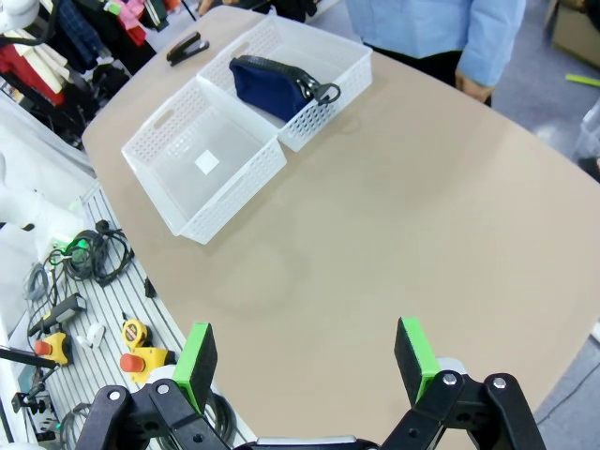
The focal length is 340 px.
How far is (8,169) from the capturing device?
4.405ft

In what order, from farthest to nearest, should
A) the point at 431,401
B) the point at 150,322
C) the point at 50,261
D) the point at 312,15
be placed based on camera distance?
the point at 312,15 > the point at 50,261 > the point at 150,322 > the point at 431,401

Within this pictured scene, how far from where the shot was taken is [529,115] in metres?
1.360

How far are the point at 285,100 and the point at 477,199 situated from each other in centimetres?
34.0

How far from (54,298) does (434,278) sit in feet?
3.169

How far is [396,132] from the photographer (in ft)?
1.653

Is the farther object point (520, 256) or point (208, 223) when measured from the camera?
point (208, 223)

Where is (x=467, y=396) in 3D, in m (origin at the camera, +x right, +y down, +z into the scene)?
(0.056, 0.055, 0.095)

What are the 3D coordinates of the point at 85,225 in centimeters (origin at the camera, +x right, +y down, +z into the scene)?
(-63.8, -1.8, 87.6)

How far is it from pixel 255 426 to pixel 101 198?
81.6cm

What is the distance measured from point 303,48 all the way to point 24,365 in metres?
1.152

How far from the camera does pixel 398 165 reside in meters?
0.482

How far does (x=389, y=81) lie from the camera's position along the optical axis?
1.797ft

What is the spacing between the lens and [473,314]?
37.1 centimetres

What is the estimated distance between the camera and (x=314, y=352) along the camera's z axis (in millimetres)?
420

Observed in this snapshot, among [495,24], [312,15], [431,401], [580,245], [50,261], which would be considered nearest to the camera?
[431,401]

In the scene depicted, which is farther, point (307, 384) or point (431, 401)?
point (307, 384)

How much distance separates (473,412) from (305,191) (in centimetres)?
44.4

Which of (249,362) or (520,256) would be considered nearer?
(520,256)

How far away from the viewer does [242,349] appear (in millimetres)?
453

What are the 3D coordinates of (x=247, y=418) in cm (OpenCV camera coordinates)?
(-7.2, 25.4, 41.2)

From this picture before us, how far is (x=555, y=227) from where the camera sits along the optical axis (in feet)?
1.209

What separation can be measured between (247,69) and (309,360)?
48.1 centimetres
